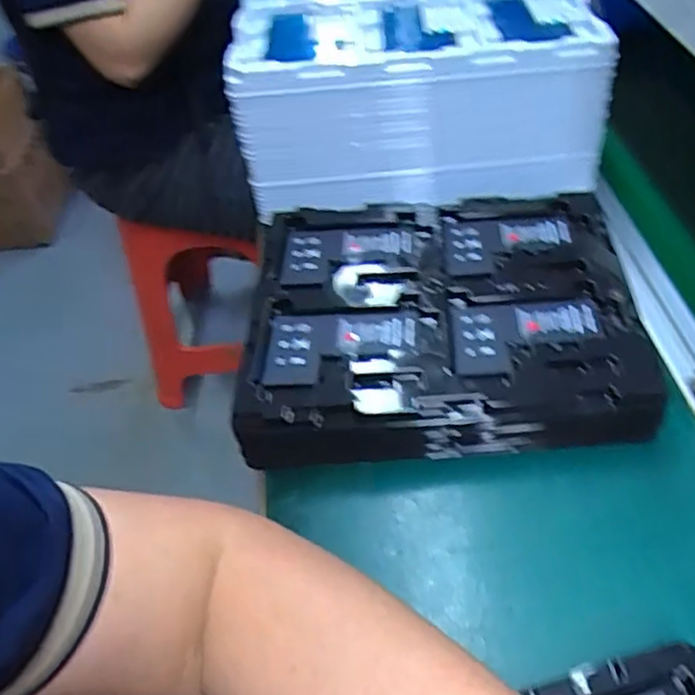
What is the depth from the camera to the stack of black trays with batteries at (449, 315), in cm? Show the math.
Edge pixels: (234, 390), (662, 366)
Real span parallel to the image plane ≈ 32.5 cm
Span in pixels = √((662 - 234)² + (390 - 366)²) = 429 px
Focal length ≈ 670 px
Depth = focal length × real span / span in pixels = 670 × 32.5 / 429 = 50.8 cm
